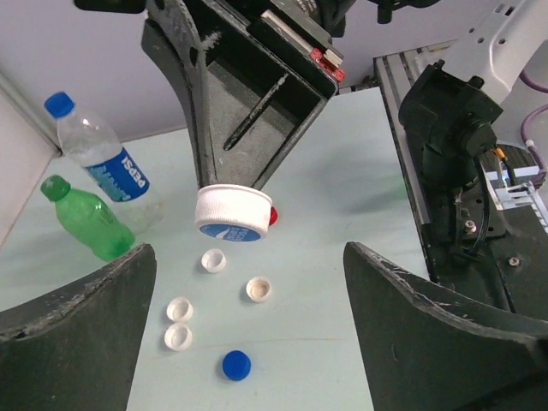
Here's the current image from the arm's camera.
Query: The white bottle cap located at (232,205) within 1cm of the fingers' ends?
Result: nope
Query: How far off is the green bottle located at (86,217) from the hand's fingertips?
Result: 39.9cm
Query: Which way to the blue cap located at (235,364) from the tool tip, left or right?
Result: left
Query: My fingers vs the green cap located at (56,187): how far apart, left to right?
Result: left 24.0cm
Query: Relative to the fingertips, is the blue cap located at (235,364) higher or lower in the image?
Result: lower
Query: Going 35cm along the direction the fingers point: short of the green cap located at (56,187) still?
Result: nope
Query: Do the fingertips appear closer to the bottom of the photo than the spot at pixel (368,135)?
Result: yep
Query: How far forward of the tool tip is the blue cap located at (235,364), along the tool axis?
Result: 3.9cm
